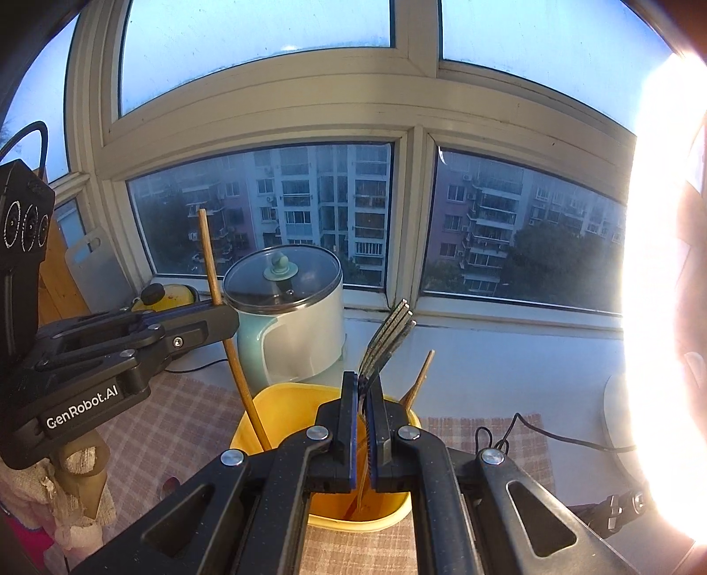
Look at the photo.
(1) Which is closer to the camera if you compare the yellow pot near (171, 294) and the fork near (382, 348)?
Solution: The fork.
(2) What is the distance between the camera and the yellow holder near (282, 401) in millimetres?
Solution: About 225 millimetres.
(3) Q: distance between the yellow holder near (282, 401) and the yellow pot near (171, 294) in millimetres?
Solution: About 342 millimetres.
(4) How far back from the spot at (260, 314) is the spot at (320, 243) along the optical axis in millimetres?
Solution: About 201 millimetres.
